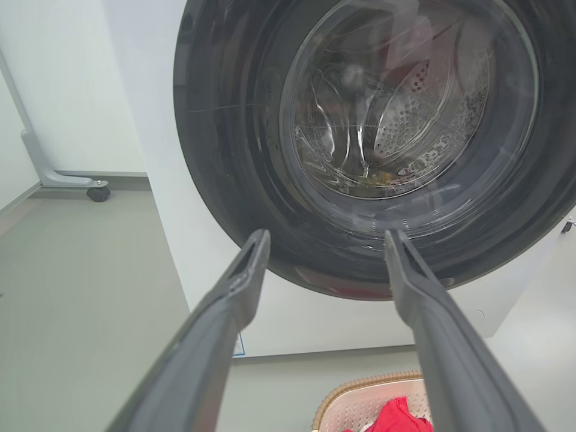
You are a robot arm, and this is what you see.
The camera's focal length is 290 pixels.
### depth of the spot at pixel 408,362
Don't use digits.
five hundred eighty millimetres

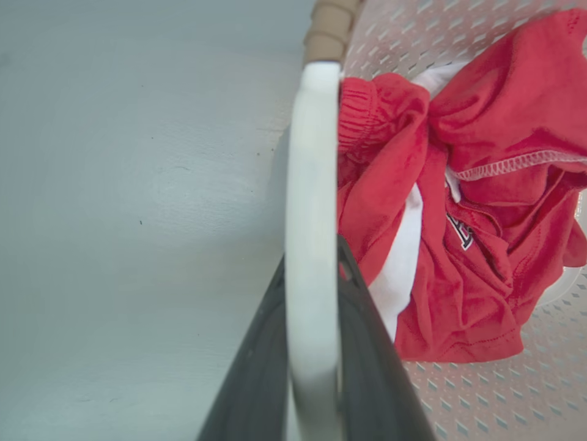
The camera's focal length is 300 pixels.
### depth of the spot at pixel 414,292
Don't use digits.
one hundred sixty-two millimetres

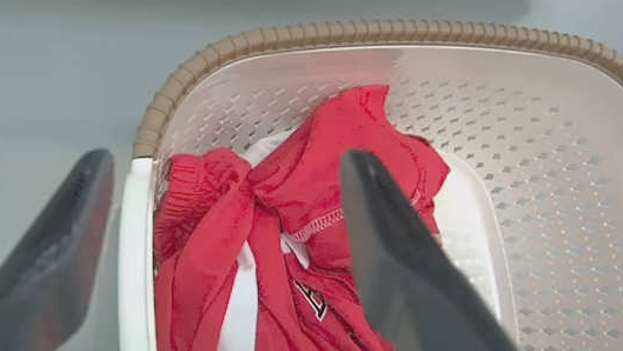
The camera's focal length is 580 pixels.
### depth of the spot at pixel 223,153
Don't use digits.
three hundred twenty-two millimetres

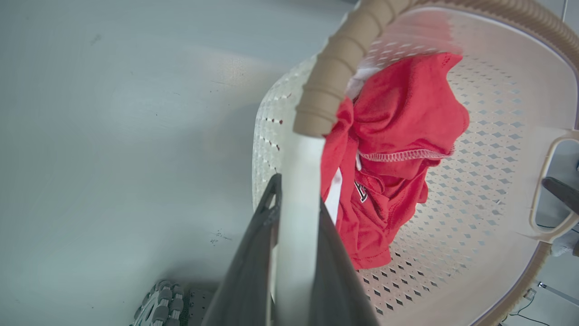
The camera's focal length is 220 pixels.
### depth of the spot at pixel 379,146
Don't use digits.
one hundred fifty millimetres

